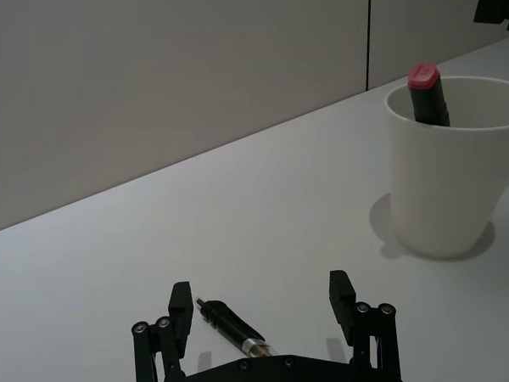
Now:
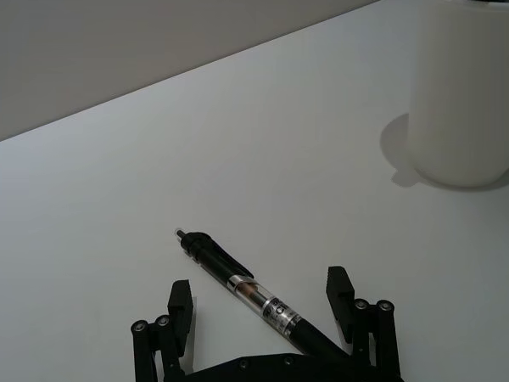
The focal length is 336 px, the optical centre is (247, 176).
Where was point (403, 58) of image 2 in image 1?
[383, 142]
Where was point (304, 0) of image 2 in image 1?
[296, 94]
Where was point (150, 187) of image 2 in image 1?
[167, 263]
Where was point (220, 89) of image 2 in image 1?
[227, 173]
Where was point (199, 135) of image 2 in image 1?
[210, 215]
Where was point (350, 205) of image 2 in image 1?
hidden
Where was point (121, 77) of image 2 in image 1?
[139, 164]
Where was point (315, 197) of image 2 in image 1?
[314, 269]
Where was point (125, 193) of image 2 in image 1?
[144, 270]
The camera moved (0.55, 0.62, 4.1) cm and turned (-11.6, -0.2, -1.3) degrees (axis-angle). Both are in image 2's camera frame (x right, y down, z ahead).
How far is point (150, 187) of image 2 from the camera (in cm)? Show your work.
Same point in image 1: (167, 263)
Lens distortion: small
With the camera's turn undone = (167, 263) rotated by (11.6, 0.2, 1.3) degrees = (169, 191)
Disparity in x = 169 - 150 = 19 px
Pixels from centre = 169 - 247 = -78 px
Depth = (focal length × move right - pixels from centre × move ahead) / disparity = (336 × 0.55 - (-78) × 4.1) / 19 = (184.8 - (-319.8)) / 19 = 504.6 / 19 = 26.6 cm
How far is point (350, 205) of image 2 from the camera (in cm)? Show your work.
Same point in image 1: hidden, so can't triangulate
Depth ≈ 23.1 cm
